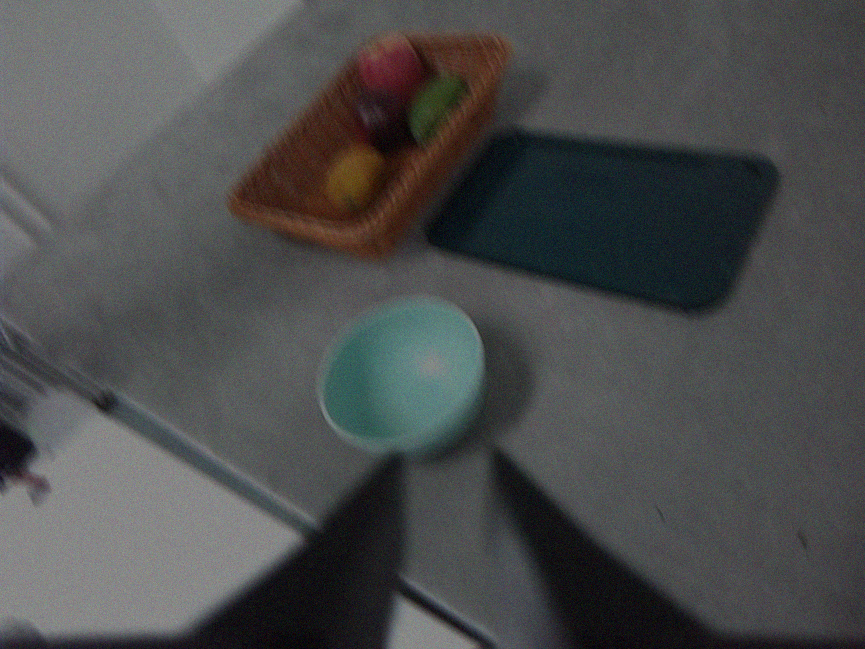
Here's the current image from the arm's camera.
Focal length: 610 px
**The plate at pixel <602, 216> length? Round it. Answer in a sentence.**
I'd put the plate at pixel <602, 216> at 27 cm.

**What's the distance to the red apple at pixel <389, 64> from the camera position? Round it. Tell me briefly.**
Maybe 64 cm.

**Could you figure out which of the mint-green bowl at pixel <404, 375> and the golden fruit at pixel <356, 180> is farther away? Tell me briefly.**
The golden fruit, I'd say.

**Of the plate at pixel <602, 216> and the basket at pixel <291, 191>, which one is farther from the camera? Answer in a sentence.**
The basket sits farther back.

